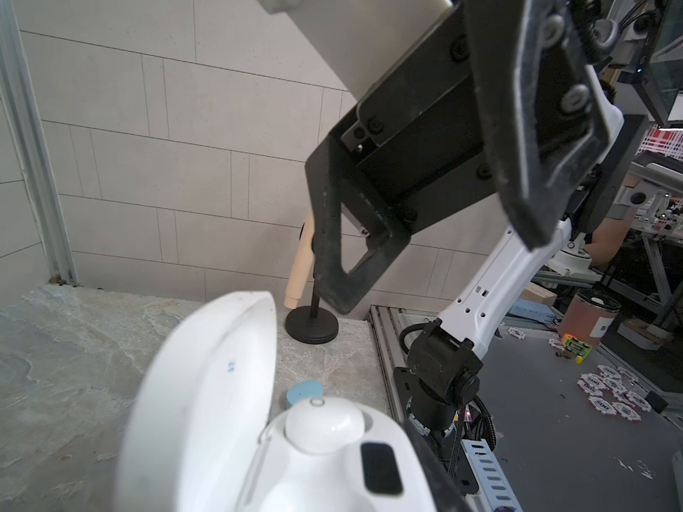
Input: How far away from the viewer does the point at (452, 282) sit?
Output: ~0.721 meters
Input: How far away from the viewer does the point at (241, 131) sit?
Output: ~0.579 meters
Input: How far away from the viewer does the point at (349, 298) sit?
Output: ~0.107 meters
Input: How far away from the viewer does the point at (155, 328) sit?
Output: ~0.531 meters
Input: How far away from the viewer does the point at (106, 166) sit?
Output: ~0.587 meters
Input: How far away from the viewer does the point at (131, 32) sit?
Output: ~0.515 meters
